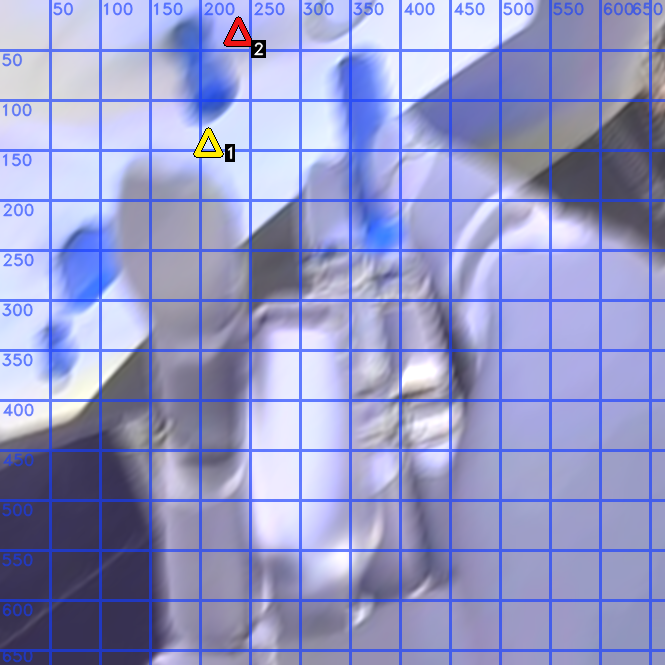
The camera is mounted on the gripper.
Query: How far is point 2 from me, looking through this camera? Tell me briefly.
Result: 5.1 inches or so.
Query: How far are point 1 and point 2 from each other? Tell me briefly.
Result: Just about 1.8 inches.
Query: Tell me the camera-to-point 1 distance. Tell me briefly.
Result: The camera is 6.7 inches from point 1.
